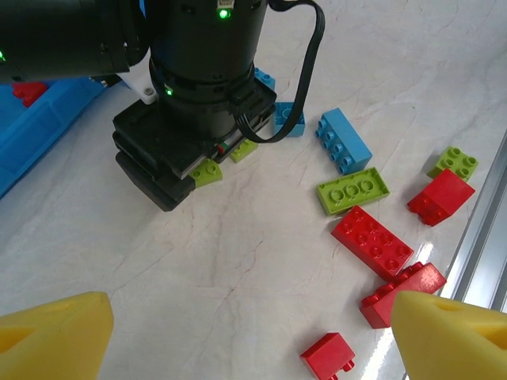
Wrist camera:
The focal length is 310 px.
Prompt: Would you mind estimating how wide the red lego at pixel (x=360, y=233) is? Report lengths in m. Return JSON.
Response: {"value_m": 0.035}

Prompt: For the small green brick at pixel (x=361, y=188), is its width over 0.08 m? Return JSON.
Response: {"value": false}

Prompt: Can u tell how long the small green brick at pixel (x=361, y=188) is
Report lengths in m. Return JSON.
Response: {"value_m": 0.066}

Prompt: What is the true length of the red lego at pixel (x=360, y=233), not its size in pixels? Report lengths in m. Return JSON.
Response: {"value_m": 0.064}

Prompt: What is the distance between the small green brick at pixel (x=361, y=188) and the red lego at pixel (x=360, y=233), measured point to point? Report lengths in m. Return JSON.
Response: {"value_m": 0.049}

